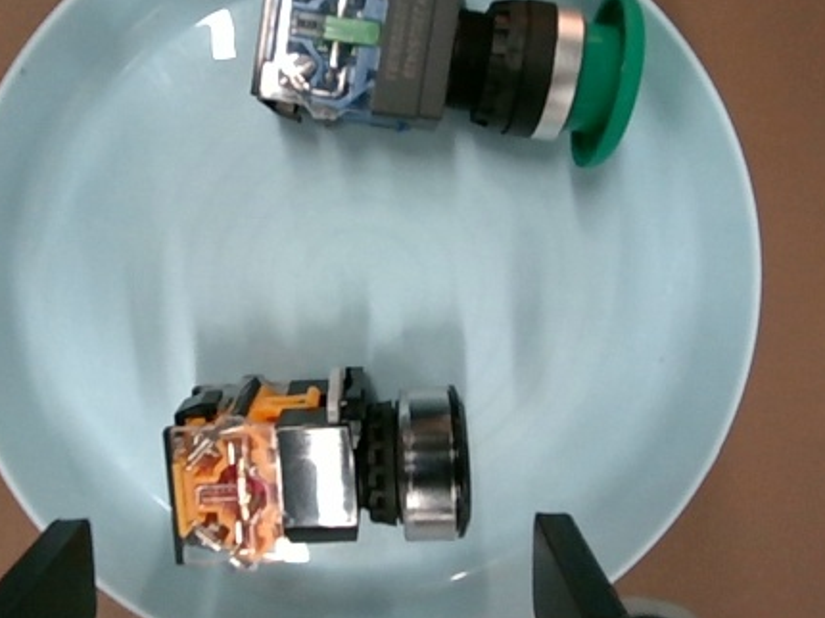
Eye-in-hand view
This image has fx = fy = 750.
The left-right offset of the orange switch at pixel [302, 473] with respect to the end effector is 3 millimetres to the left.
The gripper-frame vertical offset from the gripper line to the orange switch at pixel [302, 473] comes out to 16 millimetres up.
